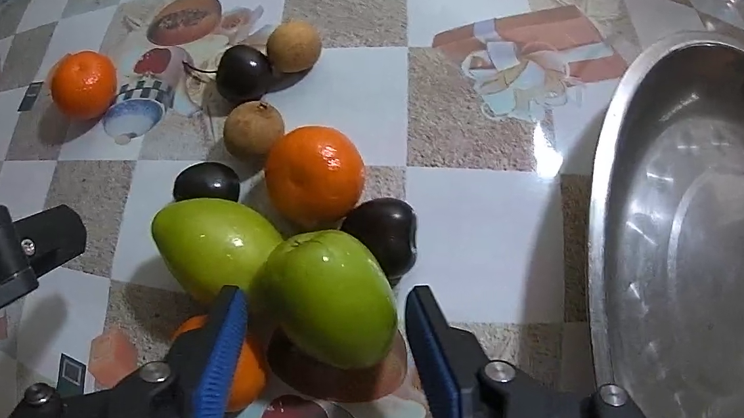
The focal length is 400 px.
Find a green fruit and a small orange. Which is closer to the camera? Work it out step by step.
Green fruit: pixel (322, 285), depth ≈ 10.8 cm
Small orange: pixel (81, 83), depth ≈ 18.4 cm
Compare the depths: 10.8 < 18.4
Closer: green fruit
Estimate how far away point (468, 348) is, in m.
0.08
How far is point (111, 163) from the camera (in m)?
0.20
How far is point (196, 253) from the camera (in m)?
0.13
